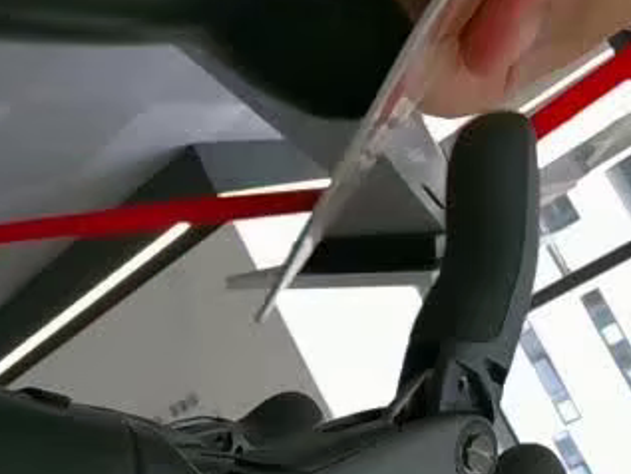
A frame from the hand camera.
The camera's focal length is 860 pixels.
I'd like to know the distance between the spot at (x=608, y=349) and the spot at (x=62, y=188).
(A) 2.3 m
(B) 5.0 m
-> A
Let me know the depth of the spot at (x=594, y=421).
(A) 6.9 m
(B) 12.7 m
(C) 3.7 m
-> C
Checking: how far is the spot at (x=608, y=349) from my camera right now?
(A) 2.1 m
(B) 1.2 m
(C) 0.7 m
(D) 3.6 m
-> D
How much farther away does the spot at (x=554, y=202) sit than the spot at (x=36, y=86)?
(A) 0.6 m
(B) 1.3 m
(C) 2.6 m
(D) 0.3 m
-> B
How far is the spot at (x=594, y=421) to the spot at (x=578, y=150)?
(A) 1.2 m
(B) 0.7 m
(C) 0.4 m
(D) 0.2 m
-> A
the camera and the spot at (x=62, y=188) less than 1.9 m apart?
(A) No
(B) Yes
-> A
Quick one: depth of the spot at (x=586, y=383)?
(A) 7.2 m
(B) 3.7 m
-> B
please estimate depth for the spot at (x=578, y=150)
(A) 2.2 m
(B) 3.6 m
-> B
